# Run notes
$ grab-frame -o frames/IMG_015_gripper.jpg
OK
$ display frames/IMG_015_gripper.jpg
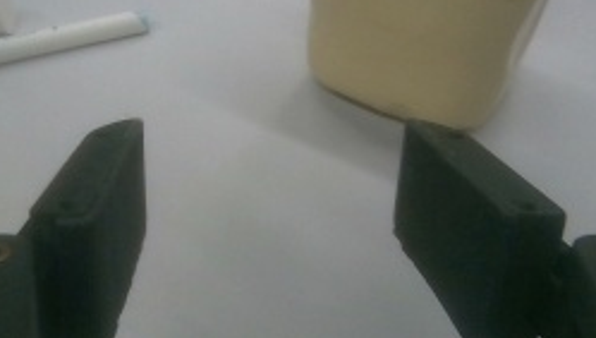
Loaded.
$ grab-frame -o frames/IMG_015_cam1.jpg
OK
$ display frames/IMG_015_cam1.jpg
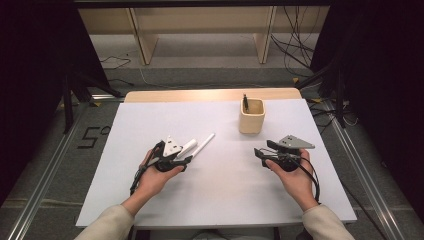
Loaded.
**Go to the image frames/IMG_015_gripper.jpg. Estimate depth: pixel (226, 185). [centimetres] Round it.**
21

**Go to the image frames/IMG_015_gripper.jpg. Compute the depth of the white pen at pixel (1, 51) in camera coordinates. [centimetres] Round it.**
25

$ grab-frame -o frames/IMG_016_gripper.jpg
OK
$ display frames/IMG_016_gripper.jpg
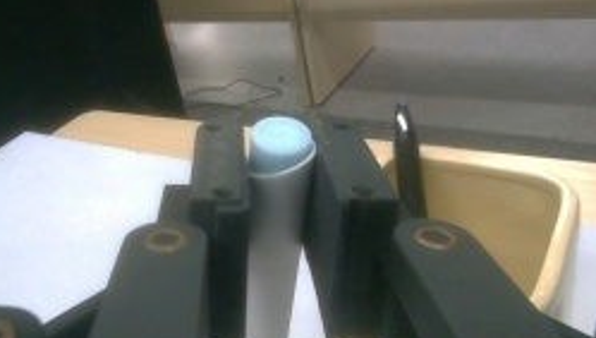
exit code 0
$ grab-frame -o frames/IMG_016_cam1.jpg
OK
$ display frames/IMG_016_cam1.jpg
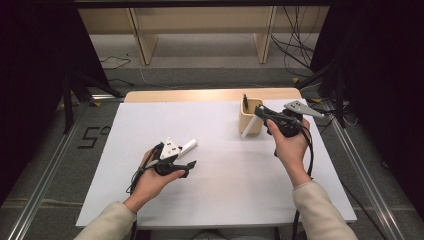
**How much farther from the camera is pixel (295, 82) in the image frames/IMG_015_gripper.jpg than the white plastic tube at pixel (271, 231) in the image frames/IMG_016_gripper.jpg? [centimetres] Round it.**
15

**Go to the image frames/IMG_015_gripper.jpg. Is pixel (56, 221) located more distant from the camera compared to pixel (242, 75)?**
no

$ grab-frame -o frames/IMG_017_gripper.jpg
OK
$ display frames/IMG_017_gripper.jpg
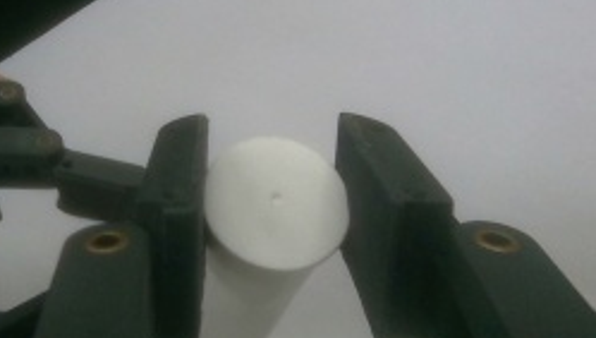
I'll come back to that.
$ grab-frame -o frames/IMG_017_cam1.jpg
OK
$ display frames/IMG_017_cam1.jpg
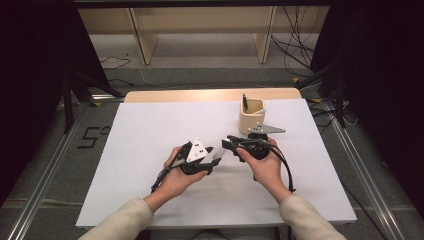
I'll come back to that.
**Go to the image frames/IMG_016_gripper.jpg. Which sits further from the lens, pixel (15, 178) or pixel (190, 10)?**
pixel (190, 10)

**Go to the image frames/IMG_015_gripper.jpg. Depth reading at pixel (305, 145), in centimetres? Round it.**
23

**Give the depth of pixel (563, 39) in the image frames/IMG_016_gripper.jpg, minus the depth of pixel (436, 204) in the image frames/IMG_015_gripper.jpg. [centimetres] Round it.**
205

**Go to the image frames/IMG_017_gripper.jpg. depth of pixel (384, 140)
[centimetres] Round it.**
9

